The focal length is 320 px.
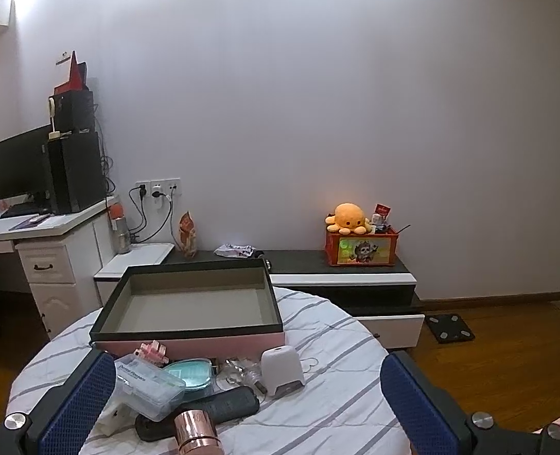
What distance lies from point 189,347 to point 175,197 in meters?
1.298

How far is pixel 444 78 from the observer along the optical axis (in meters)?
1.431

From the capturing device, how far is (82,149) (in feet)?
4.191

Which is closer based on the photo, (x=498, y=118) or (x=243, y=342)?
(x=243, y=342)

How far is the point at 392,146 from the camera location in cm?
153.8

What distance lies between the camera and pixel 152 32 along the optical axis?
1.326m

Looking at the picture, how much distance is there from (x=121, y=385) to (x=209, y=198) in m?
1.360

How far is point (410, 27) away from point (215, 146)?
124.5 cm

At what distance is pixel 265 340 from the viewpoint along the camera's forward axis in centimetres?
41.8

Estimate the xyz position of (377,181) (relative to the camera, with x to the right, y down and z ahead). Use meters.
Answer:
(0.507, -0.245, 1.588)

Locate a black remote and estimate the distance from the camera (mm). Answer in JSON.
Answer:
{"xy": [221, 407], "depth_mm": 324}

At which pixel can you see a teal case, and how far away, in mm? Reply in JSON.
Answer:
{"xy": [190, 372], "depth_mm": 358}

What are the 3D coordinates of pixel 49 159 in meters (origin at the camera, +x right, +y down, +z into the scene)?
(-1.037, -0.347, 1.153)

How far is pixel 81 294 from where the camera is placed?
3.871 feet

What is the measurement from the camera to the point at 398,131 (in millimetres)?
1514

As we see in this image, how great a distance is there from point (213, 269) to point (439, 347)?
55.09 inches

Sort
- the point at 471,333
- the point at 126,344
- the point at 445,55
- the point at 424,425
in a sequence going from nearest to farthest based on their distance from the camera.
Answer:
1. the point at 424,425
2. the point at 126,344
3. the point at 445,55
4. the point at 471,333

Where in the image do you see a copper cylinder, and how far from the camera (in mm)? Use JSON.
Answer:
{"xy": [198, 437], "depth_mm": 253}

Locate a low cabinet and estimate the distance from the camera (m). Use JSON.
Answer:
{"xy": [354, 277], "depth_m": 1.362}

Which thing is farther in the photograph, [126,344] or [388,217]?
[388,217]

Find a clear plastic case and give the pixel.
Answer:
[148,385]

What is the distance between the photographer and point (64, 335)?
444mm
